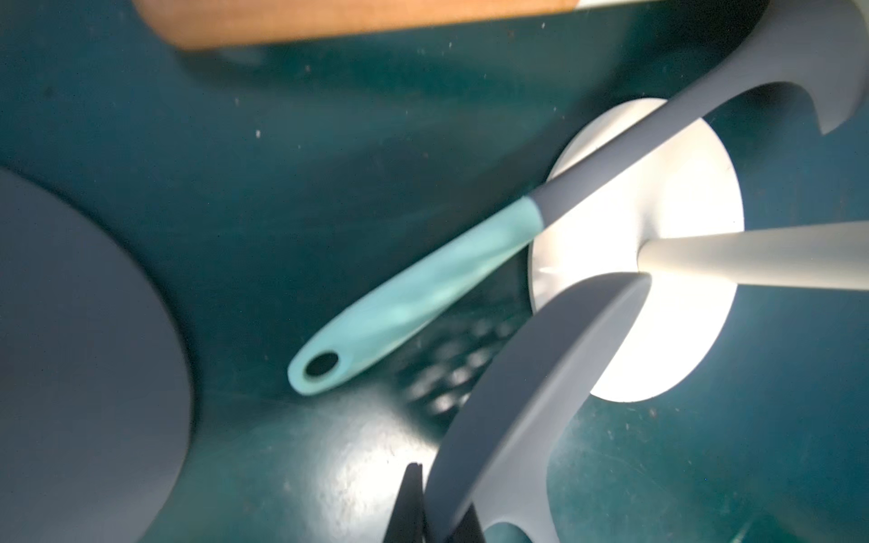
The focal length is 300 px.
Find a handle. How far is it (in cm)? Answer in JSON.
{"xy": [378, 323], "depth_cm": 11.6}
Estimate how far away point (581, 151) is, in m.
0.137
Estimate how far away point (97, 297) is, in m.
0.092
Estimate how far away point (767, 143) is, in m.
0.175
